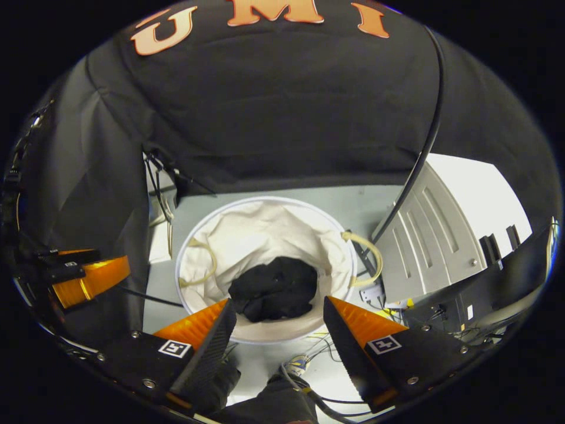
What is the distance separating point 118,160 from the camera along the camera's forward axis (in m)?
0.698

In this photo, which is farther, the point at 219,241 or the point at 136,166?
the point at 136,166

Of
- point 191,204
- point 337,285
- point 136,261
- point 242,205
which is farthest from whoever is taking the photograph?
point 191,204

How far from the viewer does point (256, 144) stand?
37.36 inches

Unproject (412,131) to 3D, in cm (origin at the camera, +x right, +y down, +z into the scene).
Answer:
(75.3, -52.5, 79.4)

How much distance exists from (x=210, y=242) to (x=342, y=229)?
365mm

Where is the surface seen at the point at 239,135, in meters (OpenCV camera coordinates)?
(-0.221, -0.453, 0.891)

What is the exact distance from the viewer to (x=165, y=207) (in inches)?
46.94

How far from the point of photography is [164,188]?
1254 millimetres

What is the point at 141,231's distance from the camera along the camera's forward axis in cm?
95.8

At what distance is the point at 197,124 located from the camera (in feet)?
2.583

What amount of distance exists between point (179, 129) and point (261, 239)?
78.1 centimetres

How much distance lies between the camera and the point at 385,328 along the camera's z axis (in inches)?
3.18

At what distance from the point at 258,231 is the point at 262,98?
26.53 inches

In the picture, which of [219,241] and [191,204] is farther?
[191,204]

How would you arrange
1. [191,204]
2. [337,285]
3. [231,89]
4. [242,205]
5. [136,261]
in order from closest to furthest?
1. [337,285]
2. [242,205]
3. [231,89]
4. [136,261]
5. [191,204]

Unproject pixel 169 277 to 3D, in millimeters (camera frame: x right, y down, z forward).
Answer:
(-672, 440, 917)

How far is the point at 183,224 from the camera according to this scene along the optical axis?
113.2 centimetres

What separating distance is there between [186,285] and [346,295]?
377 mm

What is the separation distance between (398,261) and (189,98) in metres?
1.198

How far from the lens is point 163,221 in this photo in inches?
44.39

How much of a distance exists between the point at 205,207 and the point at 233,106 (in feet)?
2.490

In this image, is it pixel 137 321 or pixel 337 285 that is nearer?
pixel 337 285
